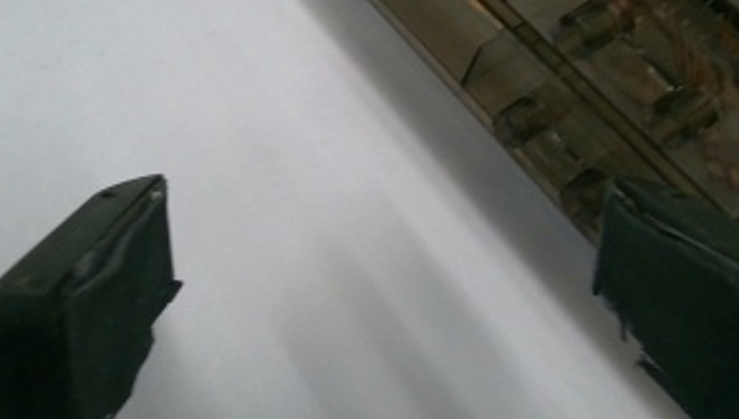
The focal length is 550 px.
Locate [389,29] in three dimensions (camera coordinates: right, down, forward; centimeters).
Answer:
(0.6, -5.9, 17.7)

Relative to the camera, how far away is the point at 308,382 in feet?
0.430

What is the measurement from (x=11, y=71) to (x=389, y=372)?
0.136 meters

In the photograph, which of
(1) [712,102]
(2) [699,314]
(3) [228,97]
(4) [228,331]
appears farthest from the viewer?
(3) [228,97]

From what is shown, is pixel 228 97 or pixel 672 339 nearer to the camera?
pixel 672 339

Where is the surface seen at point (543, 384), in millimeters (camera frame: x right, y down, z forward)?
(42, 42, 139)

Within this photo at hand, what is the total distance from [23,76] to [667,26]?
165 mm

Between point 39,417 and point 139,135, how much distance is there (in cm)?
10.0

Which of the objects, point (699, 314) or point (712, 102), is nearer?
point (699, 314)

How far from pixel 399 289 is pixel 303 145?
4.9cm

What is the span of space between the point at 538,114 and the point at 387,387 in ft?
0.256

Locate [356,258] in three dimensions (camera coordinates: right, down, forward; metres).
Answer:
(-0.004, 0.013, 0.145)

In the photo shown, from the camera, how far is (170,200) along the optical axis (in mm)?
143

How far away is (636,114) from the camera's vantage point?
12.3 cm

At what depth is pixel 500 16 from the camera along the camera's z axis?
13.9cm

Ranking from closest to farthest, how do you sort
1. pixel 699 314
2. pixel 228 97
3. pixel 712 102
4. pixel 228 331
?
pixel 699 314
pixel 712 102
pixel 228 331
pixel 228 97

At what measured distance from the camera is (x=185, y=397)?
12.5 cm

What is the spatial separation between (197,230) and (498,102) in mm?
90

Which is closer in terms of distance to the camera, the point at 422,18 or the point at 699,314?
the point at 699,314

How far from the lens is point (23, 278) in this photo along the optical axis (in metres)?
0.062

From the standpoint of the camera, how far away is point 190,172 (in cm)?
14.7

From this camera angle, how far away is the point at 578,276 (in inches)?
5.98

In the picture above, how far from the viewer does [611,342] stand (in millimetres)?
146
